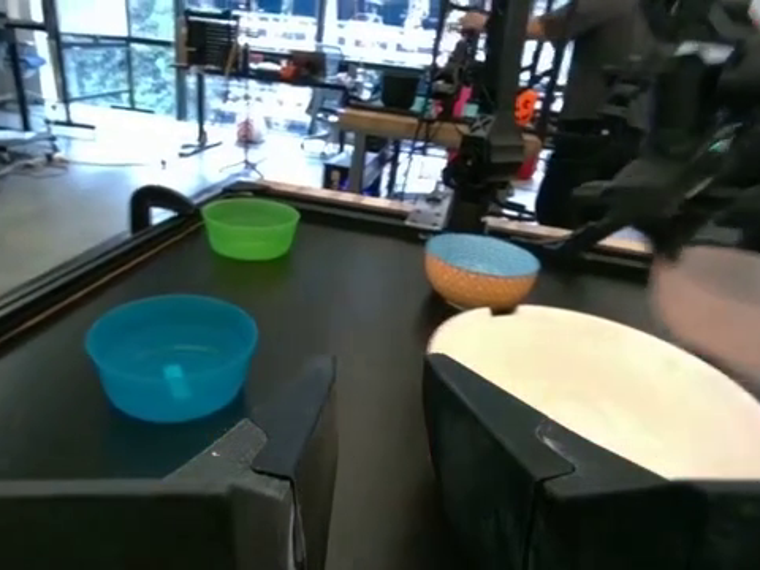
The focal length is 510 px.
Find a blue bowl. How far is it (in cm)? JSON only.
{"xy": [171, 345], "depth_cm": 41.8}
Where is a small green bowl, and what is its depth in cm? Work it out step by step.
Position in the image: (252, 239)
Edge pixels: (206, 229), (295, 229)
Size in pixels = 295 - 206 = 89 px
Real size ≈ 10.4 cm
Depth = focal length × real size / size in pixels = 510 × 10.4 / 89 = 59.6 cm
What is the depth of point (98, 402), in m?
0.35
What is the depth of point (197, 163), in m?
3.67
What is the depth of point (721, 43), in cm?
44.4
